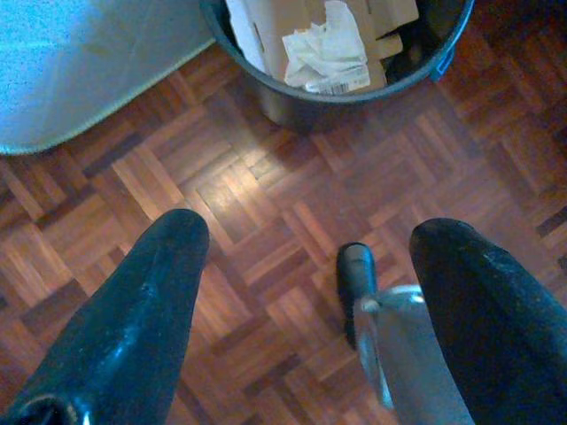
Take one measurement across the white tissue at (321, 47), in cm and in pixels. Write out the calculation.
Physical size ≈ 9.8 cm
Endpoints: (287, 52), (362, 43)
Size in pixels = √((362 - 287)² + (52 - 43)²) = 76 px
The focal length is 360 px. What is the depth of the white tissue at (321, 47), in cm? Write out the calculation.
Depth = focal length × physical size / size in pixels = 360 × 9.8 / 76 = 46.4 cm
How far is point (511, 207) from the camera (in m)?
0.637
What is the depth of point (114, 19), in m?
0.423
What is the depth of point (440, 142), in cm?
63.4
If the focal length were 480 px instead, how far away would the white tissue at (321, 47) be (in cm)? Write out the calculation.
Depth = focal length × physical size / size in pixels = 480 × 9.8 / 76 = 61.9 cm
